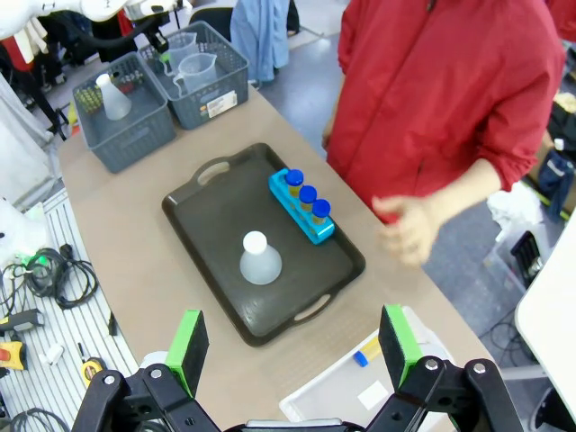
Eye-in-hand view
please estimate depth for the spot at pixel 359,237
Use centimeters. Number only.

69.0

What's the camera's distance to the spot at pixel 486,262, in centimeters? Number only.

155.6

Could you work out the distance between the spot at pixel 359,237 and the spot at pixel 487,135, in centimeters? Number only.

33.8

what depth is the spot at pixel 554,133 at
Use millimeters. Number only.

1409

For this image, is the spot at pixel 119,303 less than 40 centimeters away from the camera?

No.

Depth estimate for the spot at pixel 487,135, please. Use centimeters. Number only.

50.5

